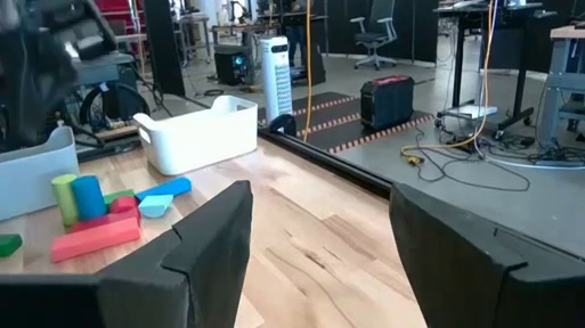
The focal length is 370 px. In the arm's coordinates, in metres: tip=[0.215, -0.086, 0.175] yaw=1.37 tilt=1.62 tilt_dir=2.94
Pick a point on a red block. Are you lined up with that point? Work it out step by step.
Red block: pixel (119, 232)
Spot straight below the gripper: below the picture
Error right in the picture ≈ -0.216 m
Error up in the picture ≈ 0.270 m
Picture right, in the arm's axes = (cos(yaw), sin(yaw)) = (cos(1.37), sin(1.37)) = (0.199, 0.980)
Picture up, in the arm's axes = (-sin(yaw), cos(yaw)) = (-0.980, 0.199)
Move = error right × picture right + error up × picture up = -0.216 × (0.199, 0.980) + 0.270 × (-0.980, 0.199) = (-0.308, -0.158) m
Goal = tip + move = (0.215, -0.086) + (-0.308, -0.158) = (-0.093, -0.244) m
Distance to move = √((-0.308)² + (-0.158)²) = 0.346 m
Lined up (within 0.02 m)? 0.346 ≥ 0.02, so no
